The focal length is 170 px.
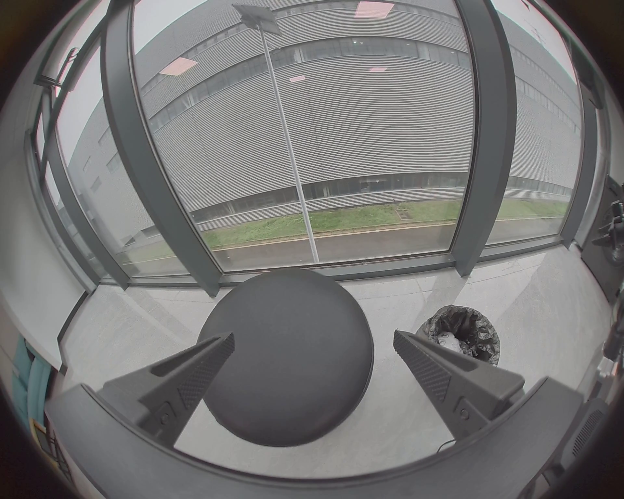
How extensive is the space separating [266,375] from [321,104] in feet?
2.398

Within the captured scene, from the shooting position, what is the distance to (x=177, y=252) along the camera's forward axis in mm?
733

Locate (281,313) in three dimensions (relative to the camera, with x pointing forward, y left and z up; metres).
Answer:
(0.263, 0.050, -0.104)

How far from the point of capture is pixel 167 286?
3.693ft

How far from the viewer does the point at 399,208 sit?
69.6 centimetres

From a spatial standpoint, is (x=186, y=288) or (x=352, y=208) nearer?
(x=352, y=208)

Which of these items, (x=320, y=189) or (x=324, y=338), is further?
(x=320, y=189)

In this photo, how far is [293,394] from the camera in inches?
6.53

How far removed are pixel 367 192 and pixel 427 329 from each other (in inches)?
21.58

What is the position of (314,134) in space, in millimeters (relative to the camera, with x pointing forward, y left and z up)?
(538, -9, 419)

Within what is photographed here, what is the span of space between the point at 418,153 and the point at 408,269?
1.831ft

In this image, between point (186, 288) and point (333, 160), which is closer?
point (333, 160)

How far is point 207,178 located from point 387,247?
0.941 metres

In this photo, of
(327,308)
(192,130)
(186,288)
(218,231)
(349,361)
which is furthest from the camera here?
(186,288)

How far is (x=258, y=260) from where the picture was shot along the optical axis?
0.949 m

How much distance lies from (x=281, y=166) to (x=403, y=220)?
0.594 meters

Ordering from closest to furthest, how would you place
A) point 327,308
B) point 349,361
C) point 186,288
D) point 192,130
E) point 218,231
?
point 349,361, point 327,308, point 192,130, point 218,231, point 186,288

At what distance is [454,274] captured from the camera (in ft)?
2.425

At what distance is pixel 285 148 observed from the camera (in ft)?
1.881

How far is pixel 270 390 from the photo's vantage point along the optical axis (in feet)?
0.566

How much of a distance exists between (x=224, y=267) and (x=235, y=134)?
0.787 m

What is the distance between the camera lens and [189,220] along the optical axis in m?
0.783

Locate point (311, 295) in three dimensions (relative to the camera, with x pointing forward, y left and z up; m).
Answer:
(0.284, 0.000, -0.077)
